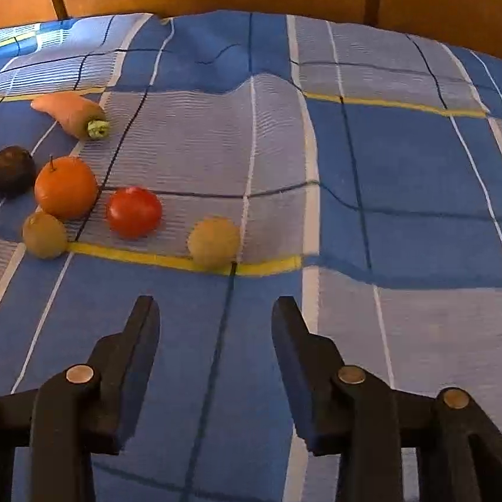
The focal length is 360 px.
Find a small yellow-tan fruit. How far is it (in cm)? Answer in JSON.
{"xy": [214, 238], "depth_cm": 17.3}
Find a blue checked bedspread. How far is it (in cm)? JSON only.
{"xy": [452, 216], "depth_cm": 18.5}
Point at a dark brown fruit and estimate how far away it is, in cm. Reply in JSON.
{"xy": [9, 174], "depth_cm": 22.0}
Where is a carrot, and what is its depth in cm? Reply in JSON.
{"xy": [77, 115], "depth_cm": 24.3}
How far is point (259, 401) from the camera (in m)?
0.13
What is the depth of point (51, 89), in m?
0.31
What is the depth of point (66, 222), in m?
0.21
